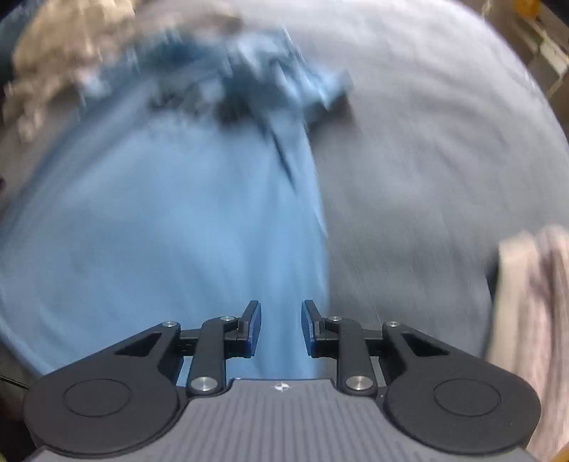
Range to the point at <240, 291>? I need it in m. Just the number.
0.235
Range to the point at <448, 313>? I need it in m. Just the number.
0.237
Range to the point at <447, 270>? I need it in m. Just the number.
0.251
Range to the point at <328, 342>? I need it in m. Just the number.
0.093
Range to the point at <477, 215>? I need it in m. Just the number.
0.276
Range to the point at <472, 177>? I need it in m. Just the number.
0.293
